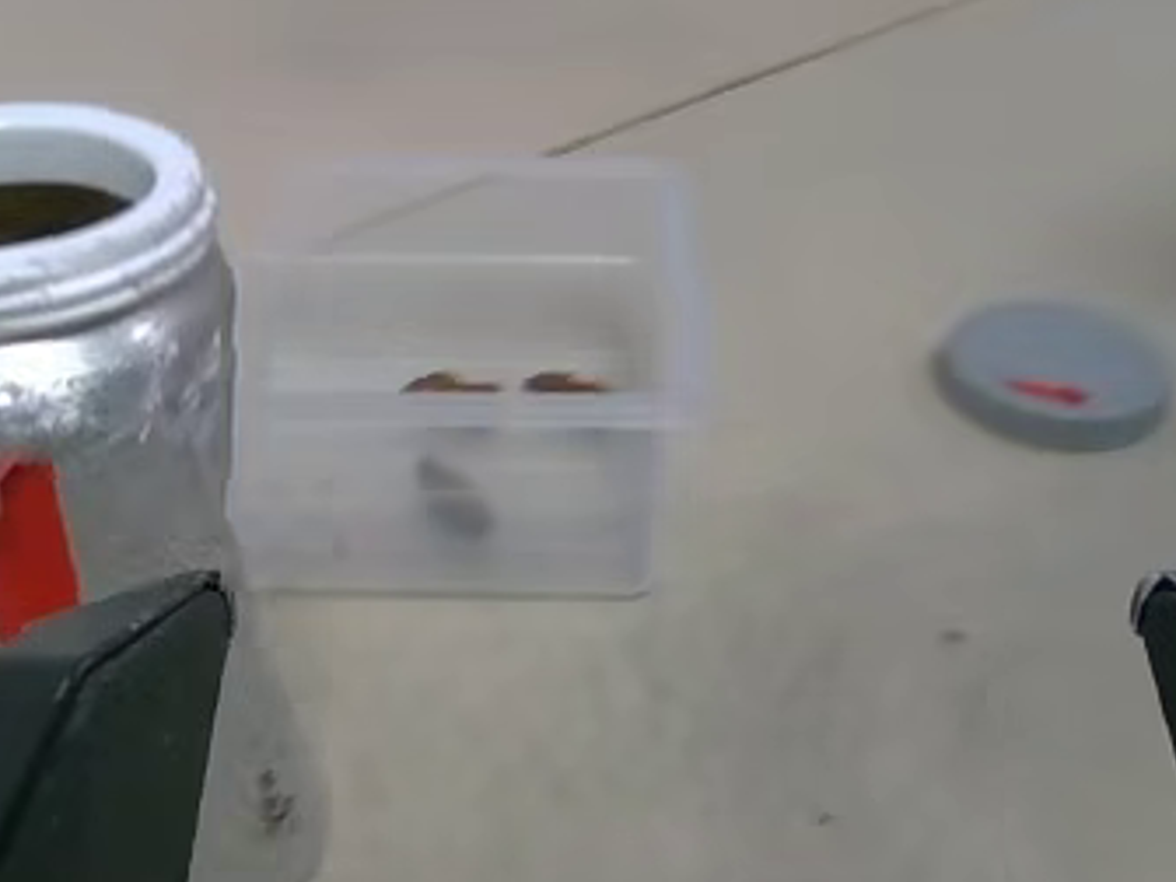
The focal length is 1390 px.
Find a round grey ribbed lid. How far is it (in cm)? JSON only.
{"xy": [1051, 376], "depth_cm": 31.4}
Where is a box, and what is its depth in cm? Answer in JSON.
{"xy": [467, 334], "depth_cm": 33.4}
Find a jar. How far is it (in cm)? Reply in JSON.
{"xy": [15, 316], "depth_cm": 14.3}
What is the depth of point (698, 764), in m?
0.231
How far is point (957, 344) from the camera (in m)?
0.324
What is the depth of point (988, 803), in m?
0.224
